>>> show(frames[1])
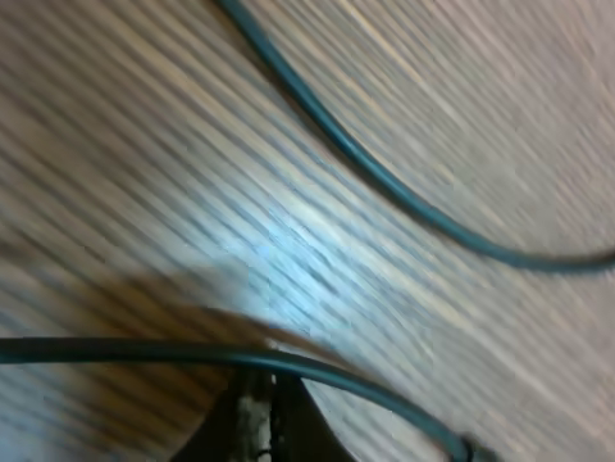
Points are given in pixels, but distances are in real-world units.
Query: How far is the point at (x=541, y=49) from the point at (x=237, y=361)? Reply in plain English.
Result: Just about 12.3 centimetres.
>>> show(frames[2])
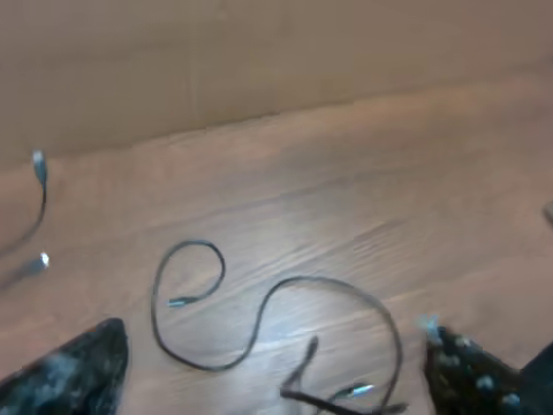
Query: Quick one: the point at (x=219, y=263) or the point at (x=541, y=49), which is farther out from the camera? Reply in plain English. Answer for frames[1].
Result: It would be the point at (x=541, y=49).
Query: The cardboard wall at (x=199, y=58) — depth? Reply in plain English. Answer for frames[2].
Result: 53.1 centimetres or so.
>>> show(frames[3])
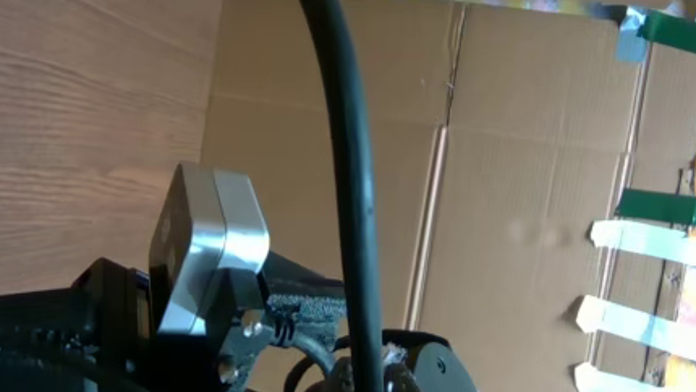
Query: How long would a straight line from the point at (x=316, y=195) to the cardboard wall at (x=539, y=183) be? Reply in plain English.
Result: 39.3 centimetres or so.
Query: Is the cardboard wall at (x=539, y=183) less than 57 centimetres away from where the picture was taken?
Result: No
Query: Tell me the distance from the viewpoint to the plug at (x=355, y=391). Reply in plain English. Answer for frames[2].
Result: About 51.0 centimetres from the camera.
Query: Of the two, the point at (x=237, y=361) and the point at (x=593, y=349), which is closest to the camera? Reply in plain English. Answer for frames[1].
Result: The point at (x=237, y=361), I think.
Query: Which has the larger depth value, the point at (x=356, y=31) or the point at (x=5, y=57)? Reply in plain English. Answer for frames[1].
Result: the point at (x=356, y=31)
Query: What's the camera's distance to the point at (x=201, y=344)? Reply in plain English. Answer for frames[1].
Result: Somewhere near 9.3 centimetres.
